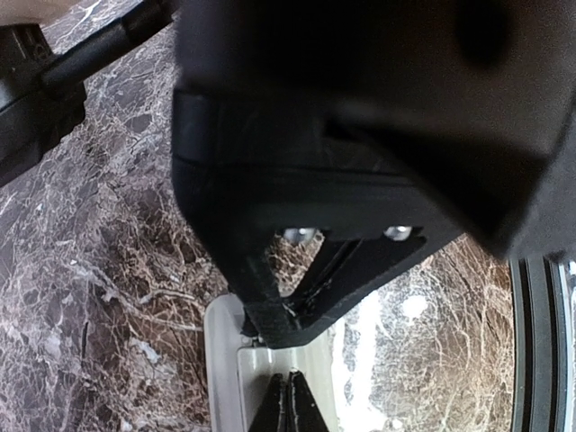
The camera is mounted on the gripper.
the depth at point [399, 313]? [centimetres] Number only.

13.7

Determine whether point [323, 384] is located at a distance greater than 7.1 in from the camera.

no

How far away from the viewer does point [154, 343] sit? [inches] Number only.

4.7

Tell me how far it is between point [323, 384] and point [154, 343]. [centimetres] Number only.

7.4

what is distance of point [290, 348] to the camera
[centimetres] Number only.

10.3

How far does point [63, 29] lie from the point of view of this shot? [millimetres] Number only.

218

